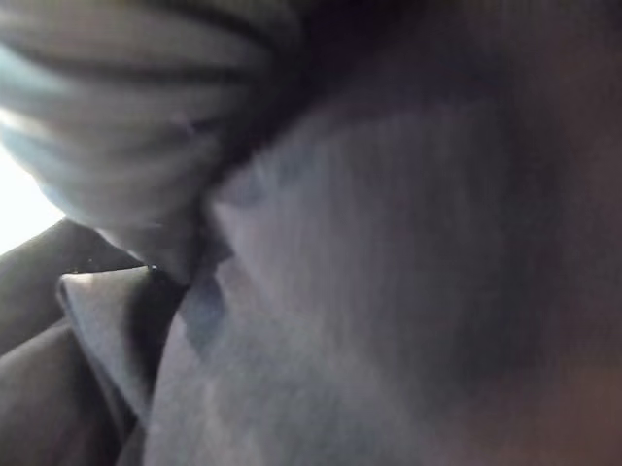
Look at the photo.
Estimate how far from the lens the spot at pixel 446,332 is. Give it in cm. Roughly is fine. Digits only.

4

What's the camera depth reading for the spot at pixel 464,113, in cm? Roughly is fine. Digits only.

4

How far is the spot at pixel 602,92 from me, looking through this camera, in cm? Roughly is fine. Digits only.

4

